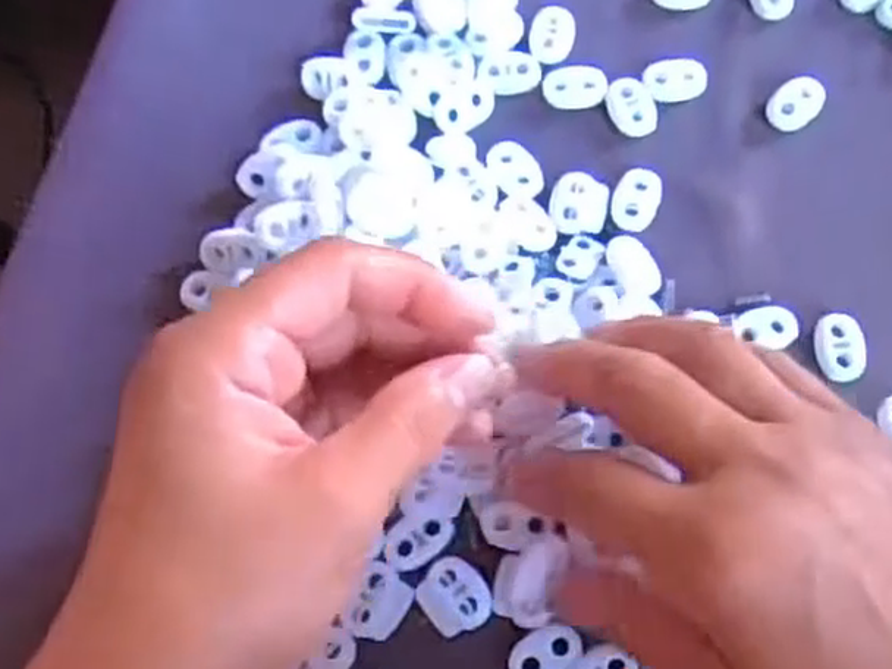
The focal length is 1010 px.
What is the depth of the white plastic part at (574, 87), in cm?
36.1
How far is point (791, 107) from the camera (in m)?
0.358
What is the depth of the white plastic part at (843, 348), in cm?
32.7
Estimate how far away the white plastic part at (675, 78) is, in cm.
36.4
